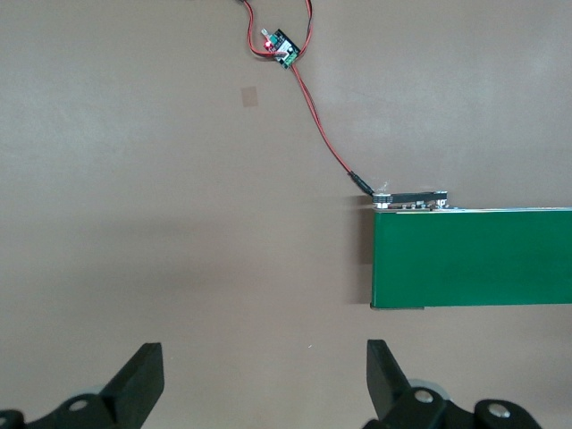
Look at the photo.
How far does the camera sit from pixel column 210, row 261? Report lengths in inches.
23 in.
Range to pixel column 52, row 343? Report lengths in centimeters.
Estimated at 61 cm.
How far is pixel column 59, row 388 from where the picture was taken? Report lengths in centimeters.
The depth is 63 cm.
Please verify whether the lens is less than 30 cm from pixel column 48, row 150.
No.
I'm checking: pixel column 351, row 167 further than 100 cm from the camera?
No.
